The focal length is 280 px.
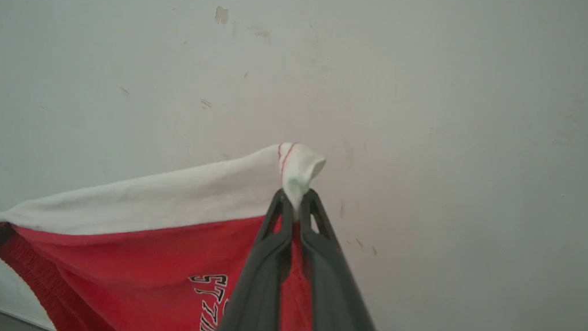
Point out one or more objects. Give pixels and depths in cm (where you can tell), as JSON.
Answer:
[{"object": "scuffed pale wall", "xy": [448, 98], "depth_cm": 25.8}, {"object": "white band", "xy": [162, 202]}]

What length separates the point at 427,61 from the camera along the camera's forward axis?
0.252m

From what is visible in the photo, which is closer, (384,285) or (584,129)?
(584,129)

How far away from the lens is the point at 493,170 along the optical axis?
266 mm

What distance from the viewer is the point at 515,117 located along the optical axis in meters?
0.242

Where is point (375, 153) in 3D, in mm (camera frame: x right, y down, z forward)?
(89, -13, 307)

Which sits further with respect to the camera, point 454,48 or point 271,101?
point 271,101

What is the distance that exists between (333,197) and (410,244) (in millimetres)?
111

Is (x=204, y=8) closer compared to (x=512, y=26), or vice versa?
(x=512, y=26)

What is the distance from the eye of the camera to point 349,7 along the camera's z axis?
25.9 centimetres

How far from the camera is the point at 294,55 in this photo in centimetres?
29.8

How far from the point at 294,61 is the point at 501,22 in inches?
7.17

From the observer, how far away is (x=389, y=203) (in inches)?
12.78

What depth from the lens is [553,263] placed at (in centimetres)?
27.6

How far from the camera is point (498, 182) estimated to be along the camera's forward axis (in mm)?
268

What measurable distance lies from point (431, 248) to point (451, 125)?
15.1 cm

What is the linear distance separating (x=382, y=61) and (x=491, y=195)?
0.173 m

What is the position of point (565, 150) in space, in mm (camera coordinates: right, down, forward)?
(238, -14, 235)
